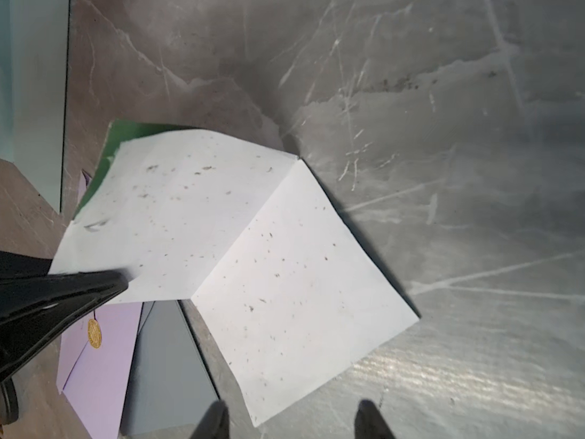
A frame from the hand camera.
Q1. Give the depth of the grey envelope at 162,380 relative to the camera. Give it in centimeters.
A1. ~27.8 centimeters

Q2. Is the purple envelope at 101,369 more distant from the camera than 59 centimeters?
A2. no

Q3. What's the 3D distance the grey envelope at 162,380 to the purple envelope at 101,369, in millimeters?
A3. ~74 millimeters

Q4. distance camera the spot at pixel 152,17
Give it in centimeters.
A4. ~21.9 centimeters

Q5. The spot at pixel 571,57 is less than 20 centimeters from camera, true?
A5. yes

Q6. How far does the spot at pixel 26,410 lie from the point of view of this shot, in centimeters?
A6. ~53.8 centimeters

